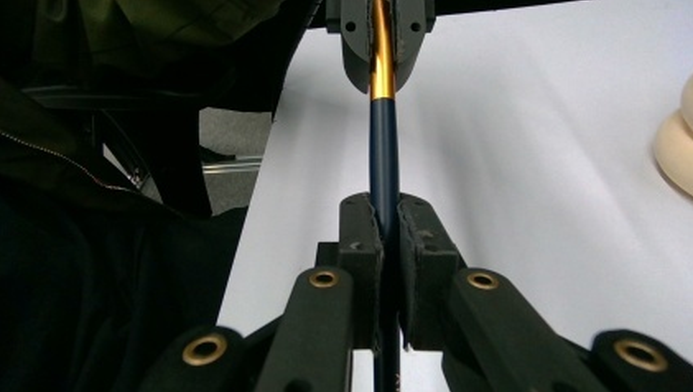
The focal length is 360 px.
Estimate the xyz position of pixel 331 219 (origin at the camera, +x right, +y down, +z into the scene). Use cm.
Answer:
(-1.0, 1.6, 24.5)

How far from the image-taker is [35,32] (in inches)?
11.10

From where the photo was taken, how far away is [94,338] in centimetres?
24.1

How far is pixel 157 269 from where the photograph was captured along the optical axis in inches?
12.21

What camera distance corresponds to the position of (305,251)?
0.23 m

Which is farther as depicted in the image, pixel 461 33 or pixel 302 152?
pixel 461 33

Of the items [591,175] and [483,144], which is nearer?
[591,175]

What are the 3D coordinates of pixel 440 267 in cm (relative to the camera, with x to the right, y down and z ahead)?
(1.9, 1.5, 7.2)

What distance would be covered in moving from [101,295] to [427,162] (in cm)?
26.0

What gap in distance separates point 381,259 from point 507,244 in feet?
0.54

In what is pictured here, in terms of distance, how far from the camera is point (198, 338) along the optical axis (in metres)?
0.06

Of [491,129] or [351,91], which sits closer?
[491,129]

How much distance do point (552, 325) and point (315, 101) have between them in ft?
0.90

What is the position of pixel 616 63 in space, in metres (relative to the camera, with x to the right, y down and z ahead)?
(0.253, -0.125, 0.333)

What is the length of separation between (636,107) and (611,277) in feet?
0.57

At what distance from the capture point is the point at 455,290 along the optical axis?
0.07 m

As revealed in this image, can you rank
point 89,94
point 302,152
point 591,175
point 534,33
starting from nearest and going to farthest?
1. point 591,175
2. point 302,152
3. point 89,94
4. point 534,33

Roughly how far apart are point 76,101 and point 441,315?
16.90 inches

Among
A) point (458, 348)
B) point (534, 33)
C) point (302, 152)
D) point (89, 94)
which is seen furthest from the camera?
point (534, 33)

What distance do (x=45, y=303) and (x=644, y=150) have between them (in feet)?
1.39

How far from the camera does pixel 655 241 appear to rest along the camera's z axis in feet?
0.66

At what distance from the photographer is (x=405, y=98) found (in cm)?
34.0

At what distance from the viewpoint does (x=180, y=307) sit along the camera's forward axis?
295mm
